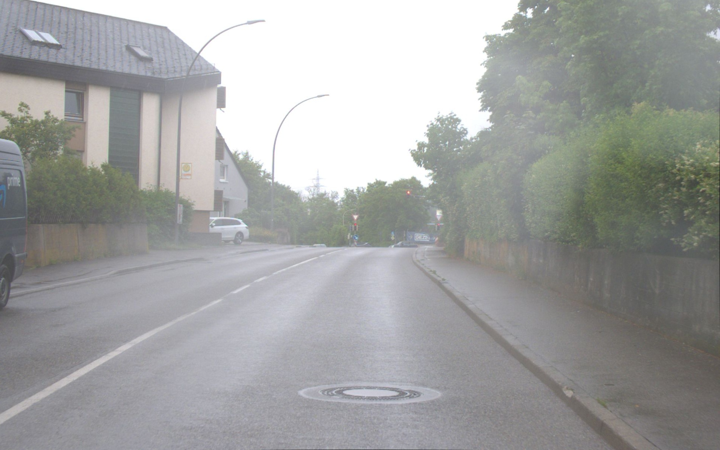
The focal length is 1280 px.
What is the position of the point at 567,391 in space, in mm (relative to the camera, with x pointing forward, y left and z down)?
(10372, -1696, 1369)

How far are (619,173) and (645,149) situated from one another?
1.01 metres

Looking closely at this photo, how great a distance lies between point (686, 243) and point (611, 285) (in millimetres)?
3593

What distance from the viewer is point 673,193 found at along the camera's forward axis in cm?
1402

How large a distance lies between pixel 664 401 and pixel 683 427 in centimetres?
107

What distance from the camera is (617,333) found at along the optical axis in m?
14.7

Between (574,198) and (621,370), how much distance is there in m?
9.36

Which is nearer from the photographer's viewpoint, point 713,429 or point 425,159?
point 713,429

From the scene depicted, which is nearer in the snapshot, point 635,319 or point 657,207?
point 657,207

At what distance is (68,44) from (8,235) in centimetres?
4001

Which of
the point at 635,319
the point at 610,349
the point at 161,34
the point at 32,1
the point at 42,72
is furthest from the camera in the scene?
the point at 161,34

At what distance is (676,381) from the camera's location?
1048 cm

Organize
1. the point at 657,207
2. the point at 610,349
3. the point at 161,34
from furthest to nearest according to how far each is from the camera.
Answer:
the point at 161,34
the point at 657,207
the point at 610,349

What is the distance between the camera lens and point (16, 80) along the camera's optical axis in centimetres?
5396

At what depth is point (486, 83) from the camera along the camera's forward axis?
1715 inches

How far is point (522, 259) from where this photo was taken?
29.4 m

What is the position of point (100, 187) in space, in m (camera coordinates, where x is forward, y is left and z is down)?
(37.11, 7.42, -0.94)

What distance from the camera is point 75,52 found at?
188ft

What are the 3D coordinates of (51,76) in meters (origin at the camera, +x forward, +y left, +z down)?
(55.46, 13.19, -6.16)

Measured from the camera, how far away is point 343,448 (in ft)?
26.9

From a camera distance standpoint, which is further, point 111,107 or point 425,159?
point 111,107

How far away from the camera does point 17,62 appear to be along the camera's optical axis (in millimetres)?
53776

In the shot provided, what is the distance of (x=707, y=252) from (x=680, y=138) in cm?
146
